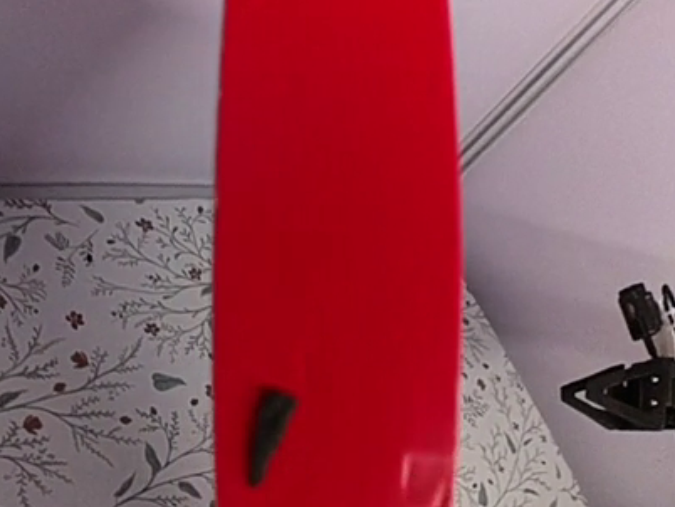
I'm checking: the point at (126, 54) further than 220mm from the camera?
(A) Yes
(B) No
A
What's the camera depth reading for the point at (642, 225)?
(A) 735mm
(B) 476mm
A
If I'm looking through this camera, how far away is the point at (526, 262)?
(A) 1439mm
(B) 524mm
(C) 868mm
C
